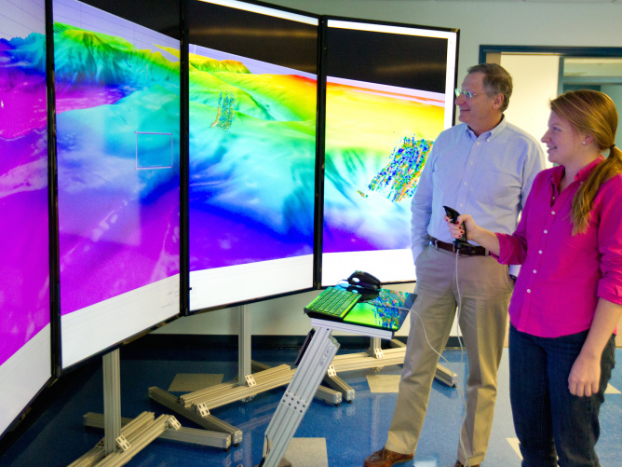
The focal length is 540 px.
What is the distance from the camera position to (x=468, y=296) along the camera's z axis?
2.16m

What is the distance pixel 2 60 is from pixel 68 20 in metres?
0.47

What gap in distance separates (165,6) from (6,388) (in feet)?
4.98

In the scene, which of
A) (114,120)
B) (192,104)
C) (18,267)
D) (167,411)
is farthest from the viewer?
(167,411)

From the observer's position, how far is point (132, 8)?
193 centimetres

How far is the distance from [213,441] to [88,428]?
2.10 ft

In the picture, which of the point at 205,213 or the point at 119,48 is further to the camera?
the point at 205,213

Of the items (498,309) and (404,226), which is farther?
(404,226)

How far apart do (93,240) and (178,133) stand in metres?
0.68

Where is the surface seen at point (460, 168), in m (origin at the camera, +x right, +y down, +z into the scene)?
(0.61, -0.27, 2.20)

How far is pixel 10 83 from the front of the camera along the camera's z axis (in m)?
1.27

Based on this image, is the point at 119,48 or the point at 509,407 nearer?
the point at 119,48

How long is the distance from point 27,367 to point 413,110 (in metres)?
2.35

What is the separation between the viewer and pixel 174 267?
2.33 m

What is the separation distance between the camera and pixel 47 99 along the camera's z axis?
1.52m

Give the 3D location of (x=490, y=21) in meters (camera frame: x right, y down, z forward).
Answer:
(1.21, -1.43, 3.66)

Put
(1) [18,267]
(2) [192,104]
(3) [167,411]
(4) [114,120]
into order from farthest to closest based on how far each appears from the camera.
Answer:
(3) [167,411] → (2) [192,104] → (4) [114,120] → (1) [18,267]

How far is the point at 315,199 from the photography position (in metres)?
2.90

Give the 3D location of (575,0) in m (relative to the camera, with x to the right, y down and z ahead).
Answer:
(1.80, -1.59, 3.68)

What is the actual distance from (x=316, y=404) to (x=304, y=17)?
6.59 ft

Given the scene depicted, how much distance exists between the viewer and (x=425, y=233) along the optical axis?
2.39 metres

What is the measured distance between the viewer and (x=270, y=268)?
2.72 metres

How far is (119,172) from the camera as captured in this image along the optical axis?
6.26ft
